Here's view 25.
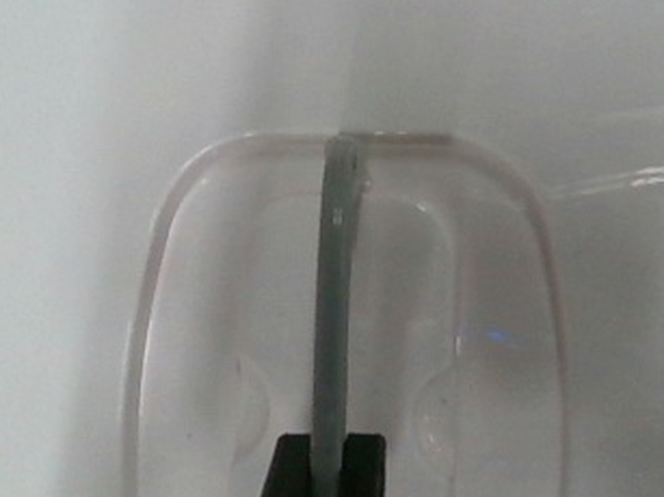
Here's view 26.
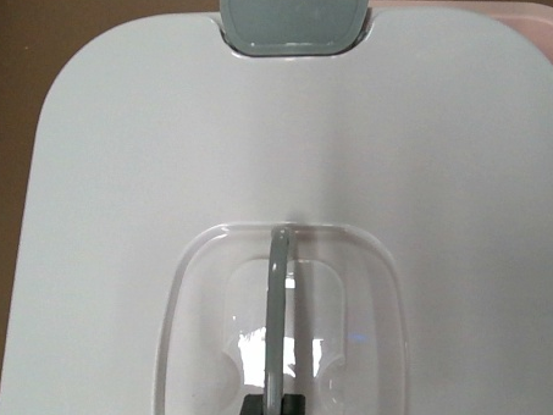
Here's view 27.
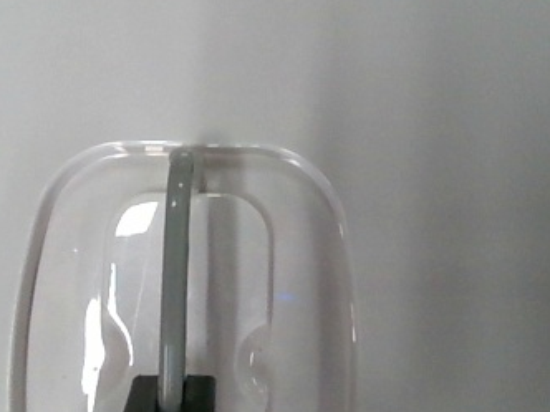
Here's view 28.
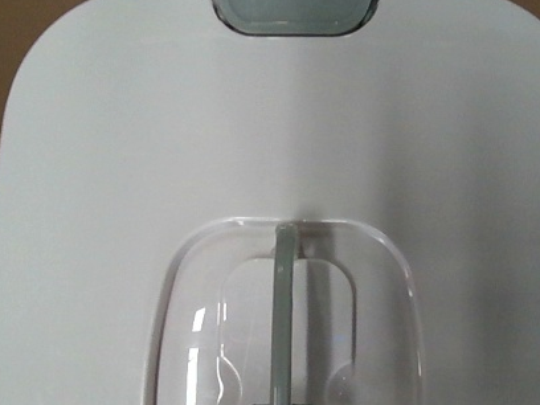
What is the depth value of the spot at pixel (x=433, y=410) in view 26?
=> approx. 166 millimetres
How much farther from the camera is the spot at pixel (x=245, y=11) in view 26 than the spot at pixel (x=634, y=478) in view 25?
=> 27 millimetres
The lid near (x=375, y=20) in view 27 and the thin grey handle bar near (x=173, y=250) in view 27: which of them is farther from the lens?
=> the lid
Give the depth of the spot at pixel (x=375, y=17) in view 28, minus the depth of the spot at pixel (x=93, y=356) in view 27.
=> 30 millimetres
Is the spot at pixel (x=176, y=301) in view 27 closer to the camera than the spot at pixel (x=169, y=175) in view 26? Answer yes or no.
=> yes
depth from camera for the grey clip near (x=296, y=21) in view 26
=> approx. 199 millimetres
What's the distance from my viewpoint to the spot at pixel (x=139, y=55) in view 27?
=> approx. 191 millimetres
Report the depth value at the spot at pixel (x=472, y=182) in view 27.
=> approx. 190 millimetres
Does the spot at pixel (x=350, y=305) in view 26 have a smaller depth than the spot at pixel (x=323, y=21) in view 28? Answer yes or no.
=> yes
